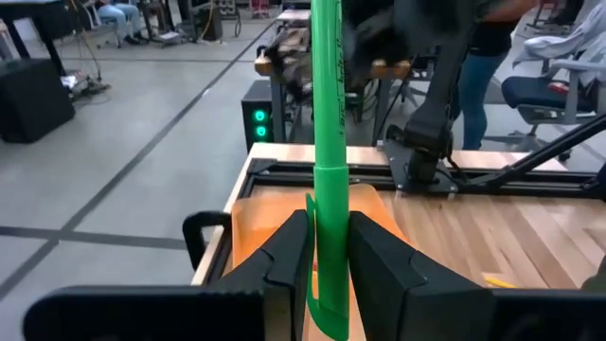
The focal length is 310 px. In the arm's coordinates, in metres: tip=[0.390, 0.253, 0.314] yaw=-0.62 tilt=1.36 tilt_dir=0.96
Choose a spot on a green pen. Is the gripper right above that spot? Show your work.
Green pen: pixel (328, 142)
Where the gripper would land: (333, 226)
Gap right in the image ≈ -0.001 m
Gap up in the image ≈ 0.005 m
Image right, in the arm's axes = (cos(yaw), sin(yaw)) = (cos(-0.62), sin(-0.62)) = (0.814, -0.581)
Image up, in the arm's axes = (-sin(yaw), cos(yaw)) = (0.581, 0.814)
Move = gap right * image right + gap up * image up = -0.001 * (0.814, -0.581) + 0.005 * (0.581, 0.814) = (0.002, 0.005) m
Target = tip + move = (0.390, 0.253) + (0.002, 0.005) = (0.392, 0.258) m
Distance to move = sqrt(0.002^2 + 0.005^2) = 0.005 m
Lined up (within 0.02 m)? 0.005 < 0.02, so yes
